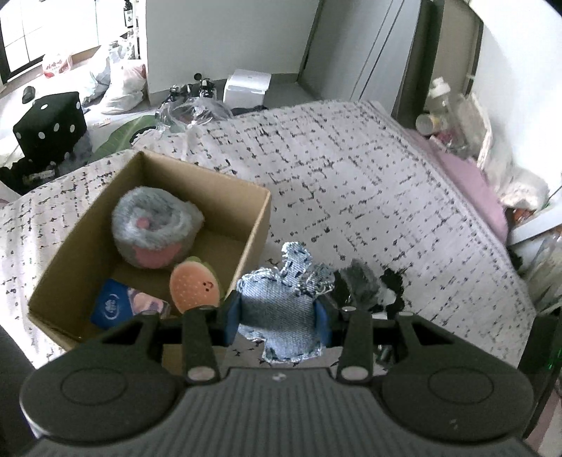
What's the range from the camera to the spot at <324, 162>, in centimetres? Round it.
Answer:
40 centimetres
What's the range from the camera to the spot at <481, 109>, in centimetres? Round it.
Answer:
44 centimetres
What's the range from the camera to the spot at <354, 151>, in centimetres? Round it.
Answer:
43 centimetres
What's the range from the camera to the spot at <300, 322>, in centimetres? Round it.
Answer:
12 centimetres
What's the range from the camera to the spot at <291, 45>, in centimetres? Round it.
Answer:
120 centimetres
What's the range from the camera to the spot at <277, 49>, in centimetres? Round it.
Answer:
119 centimetres
